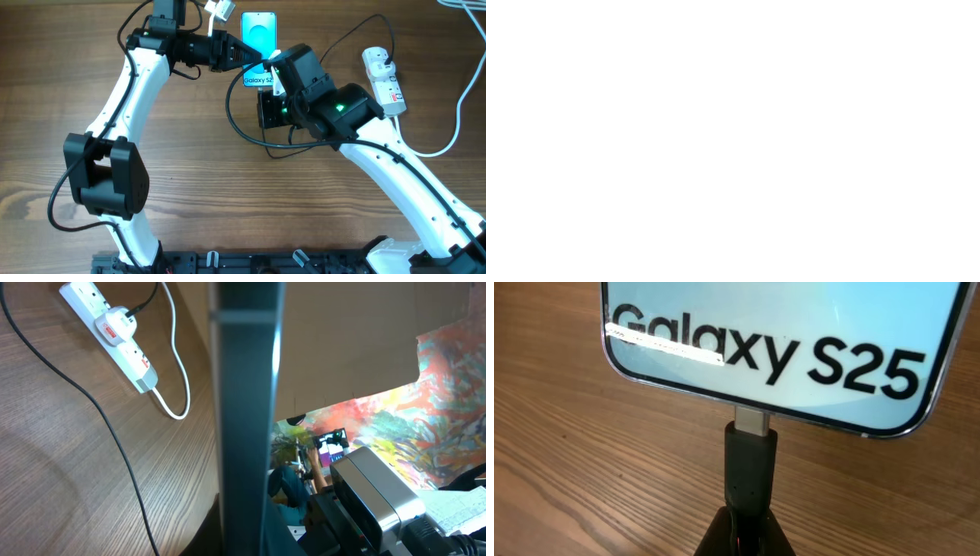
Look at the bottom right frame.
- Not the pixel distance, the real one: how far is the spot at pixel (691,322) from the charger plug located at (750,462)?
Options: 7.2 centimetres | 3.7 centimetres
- 3.7 centimetres
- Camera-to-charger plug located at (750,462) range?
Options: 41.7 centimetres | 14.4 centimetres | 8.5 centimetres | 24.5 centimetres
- 8.5 centimetres
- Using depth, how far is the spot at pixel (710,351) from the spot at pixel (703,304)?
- 0.9 centimetres
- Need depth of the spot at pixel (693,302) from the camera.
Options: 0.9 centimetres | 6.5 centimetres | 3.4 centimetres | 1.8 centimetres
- 6.5 centimetres
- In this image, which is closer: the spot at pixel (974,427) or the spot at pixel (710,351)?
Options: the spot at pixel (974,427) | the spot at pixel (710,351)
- the spot at pixel (710,351)
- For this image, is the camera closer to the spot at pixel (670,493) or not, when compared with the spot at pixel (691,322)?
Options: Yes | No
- No
